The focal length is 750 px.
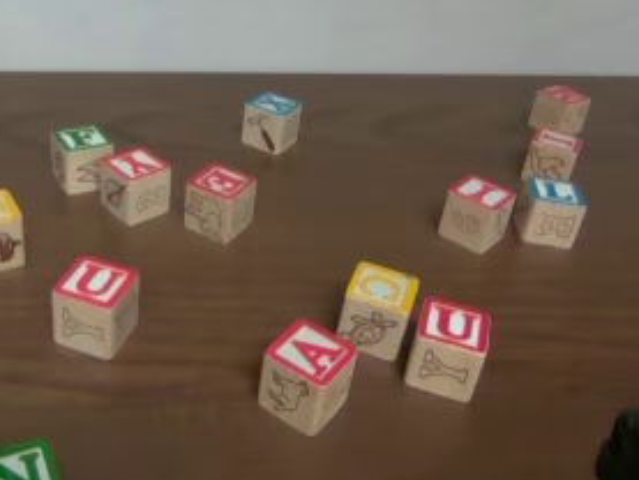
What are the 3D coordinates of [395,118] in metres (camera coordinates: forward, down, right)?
(0.586, -0.094, 0.057)

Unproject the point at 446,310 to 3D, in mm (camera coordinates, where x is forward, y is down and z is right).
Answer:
(354, 31, 56)

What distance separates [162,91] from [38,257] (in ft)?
0.736

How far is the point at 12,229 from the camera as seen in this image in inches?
14.11

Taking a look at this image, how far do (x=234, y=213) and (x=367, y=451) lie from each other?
153 millimetres

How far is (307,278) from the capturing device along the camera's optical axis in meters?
0.406

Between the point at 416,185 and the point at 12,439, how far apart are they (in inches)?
12.05

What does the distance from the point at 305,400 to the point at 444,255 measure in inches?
6.50

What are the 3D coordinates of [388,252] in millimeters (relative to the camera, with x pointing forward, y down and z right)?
(437, 6, 38)

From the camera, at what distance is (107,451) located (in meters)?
0.294

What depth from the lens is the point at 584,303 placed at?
427 mm

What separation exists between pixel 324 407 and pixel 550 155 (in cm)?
28.2

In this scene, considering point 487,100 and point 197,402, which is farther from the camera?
point 487,100

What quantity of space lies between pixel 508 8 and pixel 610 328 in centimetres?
35.3

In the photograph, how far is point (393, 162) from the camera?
0.528 m

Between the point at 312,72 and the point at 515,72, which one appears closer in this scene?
the point at 312,72

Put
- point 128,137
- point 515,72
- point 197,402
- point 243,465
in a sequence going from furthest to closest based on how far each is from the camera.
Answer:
point 515,72
point 128,137
point 197,402
point 243,465

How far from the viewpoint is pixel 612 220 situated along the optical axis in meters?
0.507

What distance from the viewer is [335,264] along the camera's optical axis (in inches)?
16.54

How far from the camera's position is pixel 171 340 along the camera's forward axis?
351 mm

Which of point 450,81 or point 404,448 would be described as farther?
point 450,81

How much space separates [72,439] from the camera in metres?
0.295

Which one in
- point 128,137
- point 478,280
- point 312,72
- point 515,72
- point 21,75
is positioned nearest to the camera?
point 478,280
